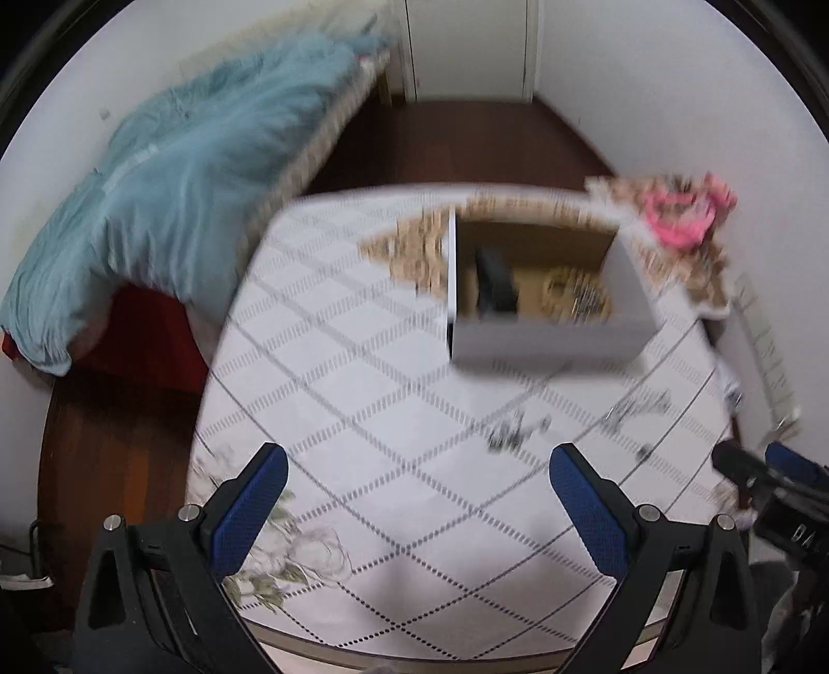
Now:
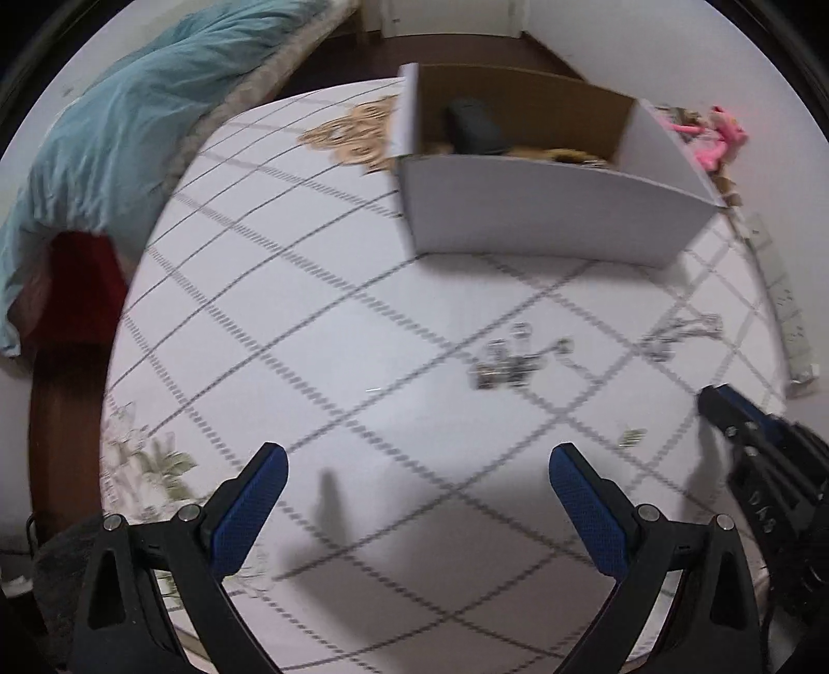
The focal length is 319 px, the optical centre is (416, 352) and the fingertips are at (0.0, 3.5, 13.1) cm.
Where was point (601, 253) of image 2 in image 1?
[579, 357]
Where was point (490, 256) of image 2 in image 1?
[501, 360]
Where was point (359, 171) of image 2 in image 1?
[409, 285]
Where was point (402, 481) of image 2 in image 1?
[443, 509]
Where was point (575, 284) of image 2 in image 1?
[560, 379]
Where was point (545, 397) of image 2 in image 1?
[533, 456]
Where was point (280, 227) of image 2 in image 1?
[351, 327]
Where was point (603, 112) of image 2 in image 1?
[592, 241]
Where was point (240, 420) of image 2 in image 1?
[331, 466]
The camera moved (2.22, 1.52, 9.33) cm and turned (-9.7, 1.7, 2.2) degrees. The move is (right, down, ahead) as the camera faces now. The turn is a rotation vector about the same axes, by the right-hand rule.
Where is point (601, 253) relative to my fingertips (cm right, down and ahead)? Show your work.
Match in image 1: (579, 357)
Lens distortion: too large to triangulate
Depth by eye ≈ 16.2 cm
Right of the camera ≈ 11.2 cm
Down from the camera ≈ -5.9 cm
Offset = (right, down, depth) - fingertips = (11.2, -5.9, 16.2) - (0.0, 3.5, 13.1) = (11.2, -9.4, 3.1) cm
Between the fingers? no
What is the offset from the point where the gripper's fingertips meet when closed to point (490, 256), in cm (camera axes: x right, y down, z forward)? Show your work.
Match in image 1: (501, 360)
Lens distortion: too large to triangulate
Depth by eye ≈ 17.3 cm
Right of the camera ≈ 4.2 cm
Down from the camera ≈ -5.4 cm
Offset = (right, down, depth) - fingertips = (4.2, -5.4, 17.3) - (0.0, 3.5, 13.1) = (4.2, -8.9, 4.2) cm
Between the fingers? no
